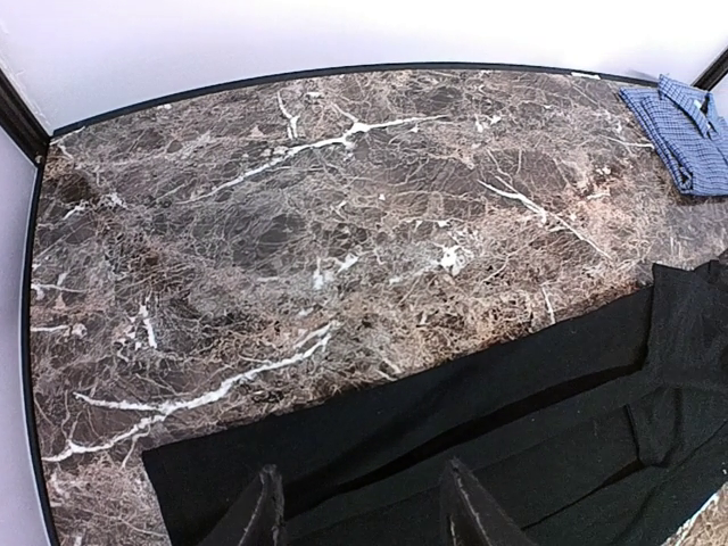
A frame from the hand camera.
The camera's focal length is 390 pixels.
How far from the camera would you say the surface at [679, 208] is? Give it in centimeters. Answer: about 40.4 centimeters
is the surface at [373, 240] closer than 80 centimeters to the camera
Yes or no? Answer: yes
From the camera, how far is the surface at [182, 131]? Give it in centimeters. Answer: about 35.9 centimeters
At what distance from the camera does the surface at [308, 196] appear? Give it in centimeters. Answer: about 34.5 centimeters
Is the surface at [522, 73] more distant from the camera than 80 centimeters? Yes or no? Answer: no
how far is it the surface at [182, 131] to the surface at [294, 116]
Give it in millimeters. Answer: about 118 millimeters
